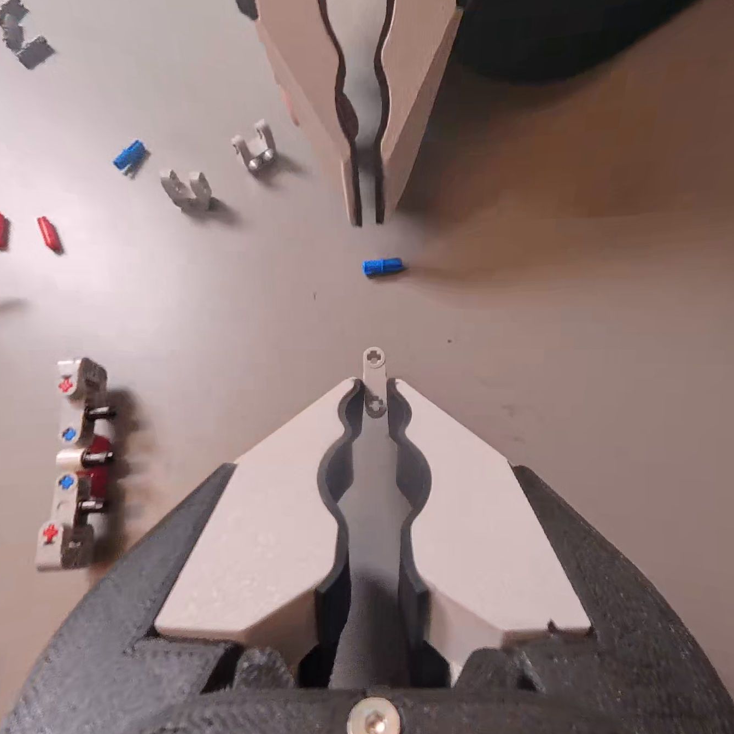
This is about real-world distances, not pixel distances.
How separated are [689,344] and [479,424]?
0.089 metres

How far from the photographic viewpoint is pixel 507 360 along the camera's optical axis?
17.1 cm

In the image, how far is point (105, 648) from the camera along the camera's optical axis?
0.188 ft

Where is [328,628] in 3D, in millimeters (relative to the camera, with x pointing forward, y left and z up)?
(70, 6, -45)

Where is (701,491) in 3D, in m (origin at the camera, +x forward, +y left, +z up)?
(0.149, -0.120, -0.045)

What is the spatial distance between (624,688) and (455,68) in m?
0.251

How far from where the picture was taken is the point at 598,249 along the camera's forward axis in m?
0.188

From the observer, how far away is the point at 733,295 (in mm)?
177

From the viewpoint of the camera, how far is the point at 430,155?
0.210 meters

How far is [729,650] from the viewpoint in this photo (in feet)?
0.423

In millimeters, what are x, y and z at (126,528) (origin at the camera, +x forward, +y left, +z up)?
(153, 85, -59)

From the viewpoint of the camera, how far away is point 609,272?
18.4cm

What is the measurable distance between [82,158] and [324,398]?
181 millimetres

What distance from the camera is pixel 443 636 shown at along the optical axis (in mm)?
65

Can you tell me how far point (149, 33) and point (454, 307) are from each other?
206mm

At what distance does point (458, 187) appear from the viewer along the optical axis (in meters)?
0.203
